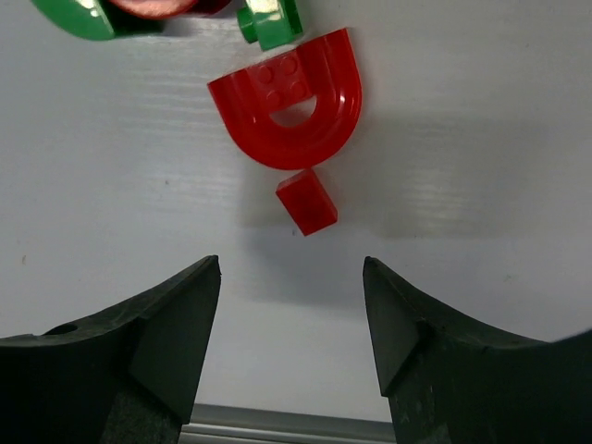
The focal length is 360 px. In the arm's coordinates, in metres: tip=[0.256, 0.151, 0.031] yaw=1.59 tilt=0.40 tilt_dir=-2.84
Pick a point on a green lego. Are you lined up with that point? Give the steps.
Green lego: at (270, 22)
Where the gripper would land: (296, 242)
Offset right in the image ~ -0.001 m
Offset up in the image ~ 0.088 m
Image right, in the arm's axes = (cos(yaw), sin(yaw)) = (cos(1.59), sin(1.59)) = (-0.019, 1.000)
Image up, in the arm's axes = (-sin(yaw), cos(yaw)) = (-1.000, -0.019)
Move = offset right * image right + offset up * image up = -0.001 * (-0.019, 1.000) + 0.088 * (-1.000, -0.019) = (-0.088, -0.003) m
New position = tip + move = (0.256, 0.151) + (-0.088, -0.003) = (0.168, 0.148) m
Length of the move = sqrt((-0.088)**2 + (-0.003)**2) = 0.088 m
Lined up (within 0.02 m)? 0.088 >= 0.02, so no
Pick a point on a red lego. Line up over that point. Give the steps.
Red lego: at (302, 194)
Where the gripper would land: (296, 242)
Offset right in the image ~ 0.005 m
Offset up in the image ~ 0.027 m
Image right, in the arm's axes = (cos(yaw), sin(yaw)) = (cos(1.59), sin(1.59)) = (-0.019, 1.000)
Image up, in the arm's axes = (-sin(yaw), cos(yaw)) = (-1.000, -0.019)
Move = offset right * image right + offset up * image up = 0.005 * (-0.019, 1.000) + 0.027 * (-1.000, -0.019) = (-0.027, 0.004) m
New position = tip + move = (0.256, 0.151) + (-0.027, 0.004) = (0.229, 0.155) m
Length of the move = sqrt((-0.027)**2 + 0.004**2) = 0.027 m
Lined up before moving (within 0.02 m)? 0.027 >= 0.02, so no
